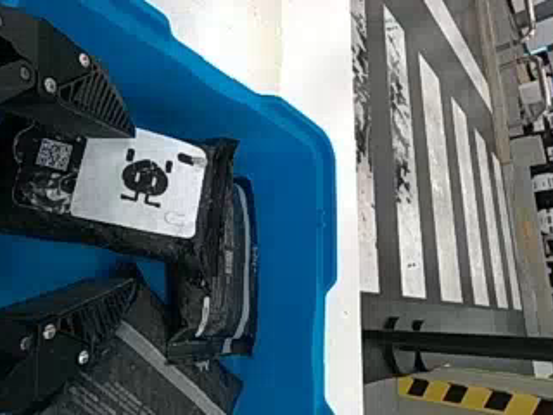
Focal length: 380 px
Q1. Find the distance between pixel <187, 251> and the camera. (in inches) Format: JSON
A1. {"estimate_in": 7.8}

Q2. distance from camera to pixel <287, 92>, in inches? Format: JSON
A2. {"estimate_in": 16.0}

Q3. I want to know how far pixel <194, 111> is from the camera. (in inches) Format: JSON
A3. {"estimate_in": 9.6}

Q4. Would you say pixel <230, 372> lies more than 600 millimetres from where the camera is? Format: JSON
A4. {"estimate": false}

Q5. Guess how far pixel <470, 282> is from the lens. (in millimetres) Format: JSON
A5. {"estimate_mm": 3547}

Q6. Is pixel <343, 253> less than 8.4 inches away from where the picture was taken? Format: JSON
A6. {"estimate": false}

